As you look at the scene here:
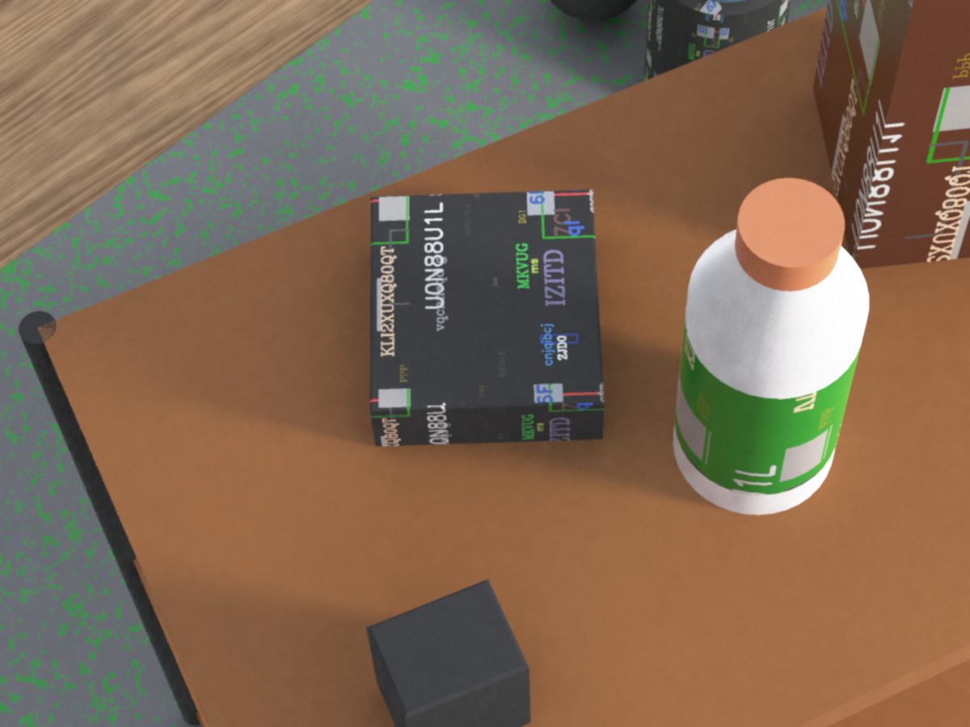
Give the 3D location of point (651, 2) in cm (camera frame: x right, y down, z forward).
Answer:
(9.2, -20.0, 121.6)

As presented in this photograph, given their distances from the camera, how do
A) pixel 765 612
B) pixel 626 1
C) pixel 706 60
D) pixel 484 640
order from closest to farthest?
pixel 484 640
pixel 765 612
pixel 706 60
pixel 626 1

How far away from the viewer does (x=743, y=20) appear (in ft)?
3.881

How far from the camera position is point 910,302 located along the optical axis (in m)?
0.765

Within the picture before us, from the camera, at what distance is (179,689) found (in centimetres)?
106.1

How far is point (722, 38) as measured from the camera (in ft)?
3.921

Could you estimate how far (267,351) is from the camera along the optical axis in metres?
0.762

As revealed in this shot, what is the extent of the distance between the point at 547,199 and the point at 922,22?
15.9 cm

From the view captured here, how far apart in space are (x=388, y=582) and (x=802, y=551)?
0.136 metres

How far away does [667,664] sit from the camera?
2.305ft

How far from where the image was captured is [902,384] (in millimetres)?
749

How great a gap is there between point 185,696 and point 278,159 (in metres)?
0.346

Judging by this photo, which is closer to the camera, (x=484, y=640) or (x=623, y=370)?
(x=484, y=640)

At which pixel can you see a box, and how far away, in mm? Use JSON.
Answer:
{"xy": [484, 318], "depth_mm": 735}

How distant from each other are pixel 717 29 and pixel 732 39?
1.3cm

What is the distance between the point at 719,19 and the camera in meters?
1.181

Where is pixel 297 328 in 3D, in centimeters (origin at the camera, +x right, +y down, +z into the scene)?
(-6.5, -1.2, 76.7)

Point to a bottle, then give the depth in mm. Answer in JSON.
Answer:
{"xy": [769, 351], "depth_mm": 640}

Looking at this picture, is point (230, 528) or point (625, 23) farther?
point (625, 23)
